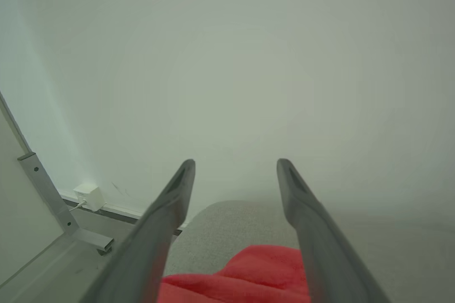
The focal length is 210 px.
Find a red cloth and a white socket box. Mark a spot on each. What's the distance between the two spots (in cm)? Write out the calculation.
Red cloth: pixel (250, 273), depth ≈ 21.1 cm
White socket box: pixel (88, 196), depth ≈ 75.5 cm
Gap across the image ≈ 56.5 cm
Depth gap = 75.5 − 21.1 = 54.4 cm
Straight-line distance = √(gap across the image² + depth gap²) = √(56.5² + 54.4²) = 78.4 cm
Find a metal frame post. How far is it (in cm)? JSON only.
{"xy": [47, 193], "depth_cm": 62.7}
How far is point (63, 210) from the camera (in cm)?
67.8
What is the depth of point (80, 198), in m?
0.773
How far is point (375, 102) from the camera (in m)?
0.358
